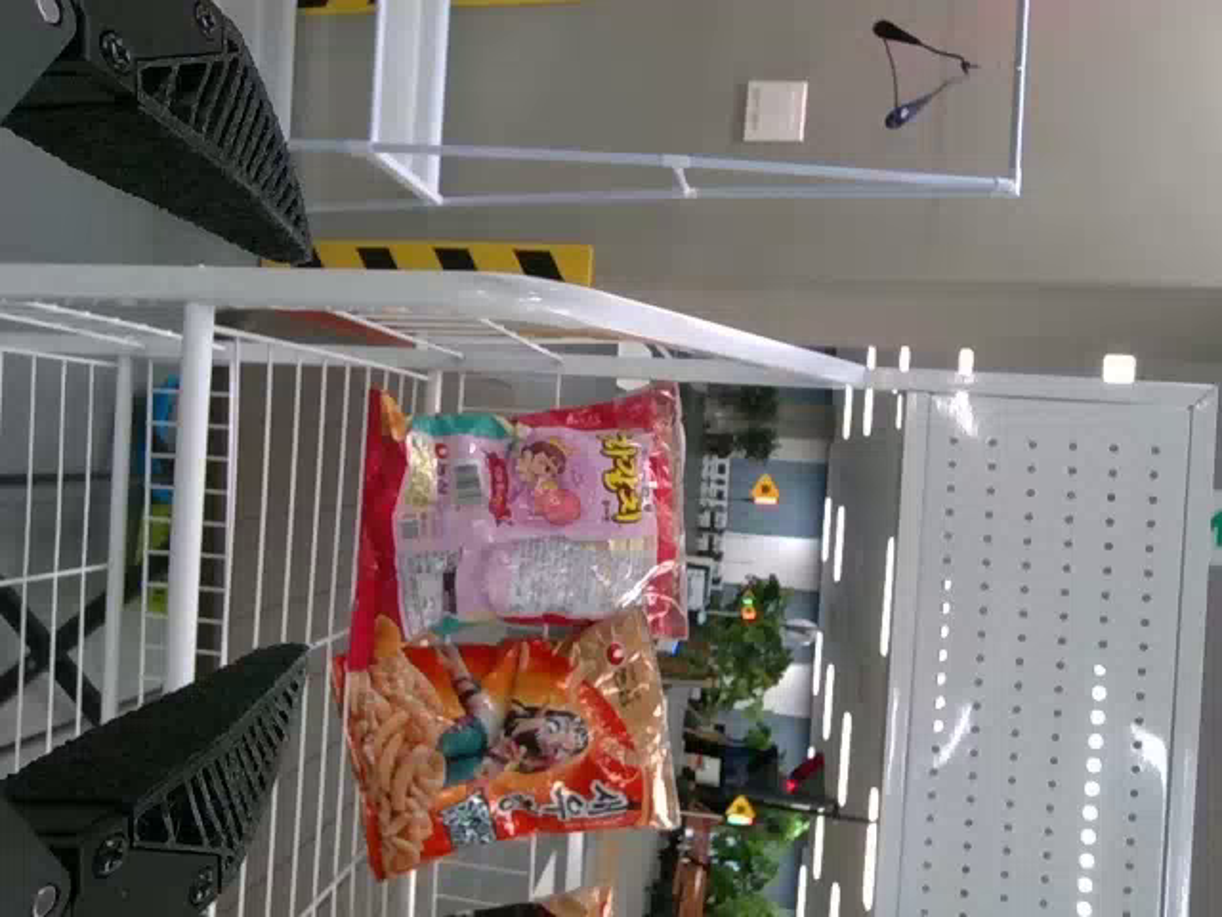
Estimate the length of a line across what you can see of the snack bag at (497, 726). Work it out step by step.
Real span ~ 20.3 cm
Opposite edges: (351, 752), (663, 698)
Span in pixels = sqrt((663 - 351)**2 + (752 - 698)**2) = 317 px
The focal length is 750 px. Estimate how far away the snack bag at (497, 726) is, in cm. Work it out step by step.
Distance from the camera = focal length * real span / span in pixels = 750 * 20.3 / 317 = 48.0 cm
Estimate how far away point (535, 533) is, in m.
0.464
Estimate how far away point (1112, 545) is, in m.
0.487
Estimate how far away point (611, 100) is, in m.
1.580
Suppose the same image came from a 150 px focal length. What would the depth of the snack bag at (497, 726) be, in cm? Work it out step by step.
Distance from the camera = focal length * real span / span in pixels = 150 * 20.3 / 317 = 9.6 cm
